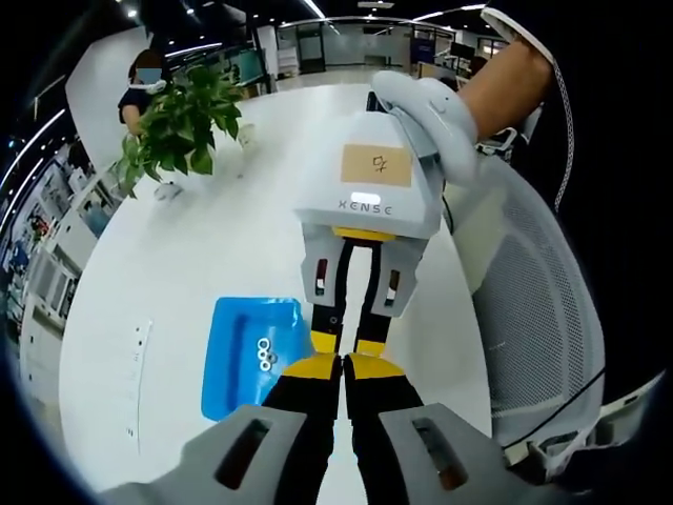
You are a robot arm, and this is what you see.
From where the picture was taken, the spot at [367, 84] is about 123.6 centimeters away.
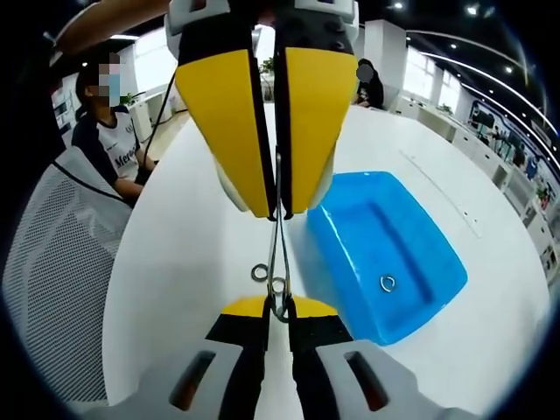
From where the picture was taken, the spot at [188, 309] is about 13.7 centimeters away.
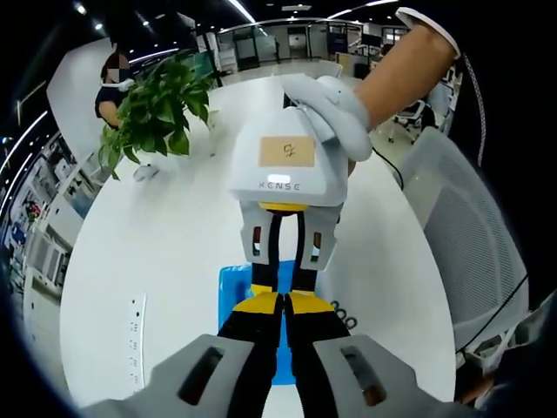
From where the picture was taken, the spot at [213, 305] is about 26.0 centimeters away.
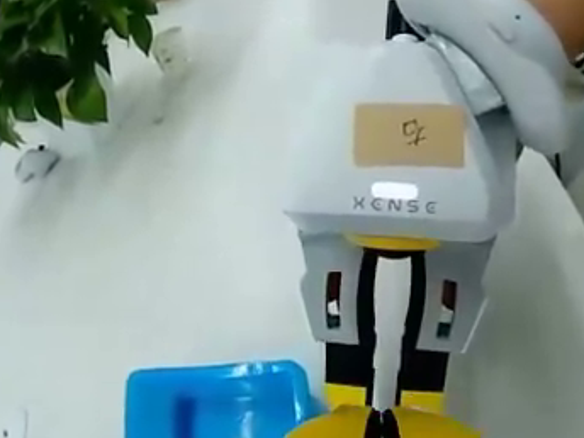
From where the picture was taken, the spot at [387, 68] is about 8.1 centimeters away.
